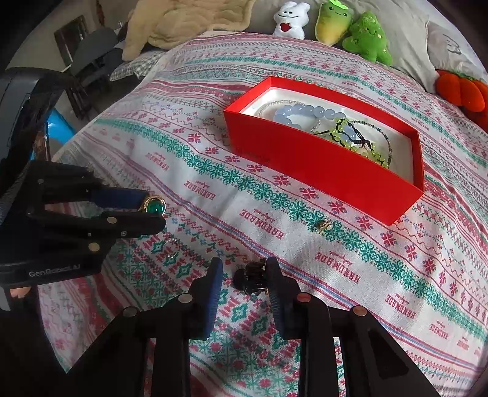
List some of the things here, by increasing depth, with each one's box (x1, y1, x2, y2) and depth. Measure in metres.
1. red box: [224, 77, 424, 225]; 0.132 m
2. small gold ring: [314, 220, 333, 233]; 0.142 m
3. blue bead bracelet: [273, 104, 346, 130]; 0.153 m

